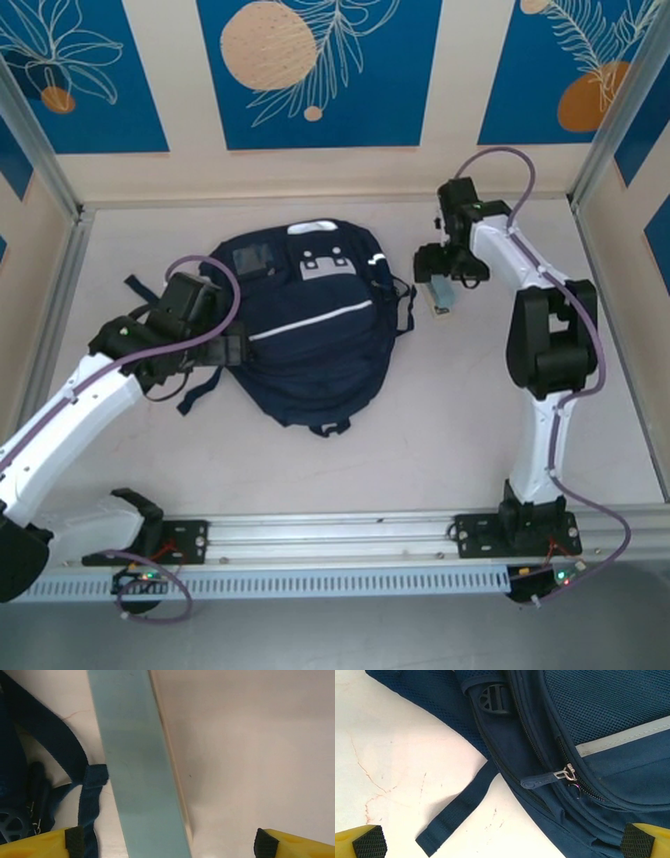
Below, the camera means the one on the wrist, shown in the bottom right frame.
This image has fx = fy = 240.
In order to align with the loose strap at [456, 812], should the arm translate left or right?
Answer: Left, judging by the image.
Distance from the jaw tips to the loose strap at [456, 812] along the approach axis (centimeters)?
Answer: About 13.3cm along the axis.
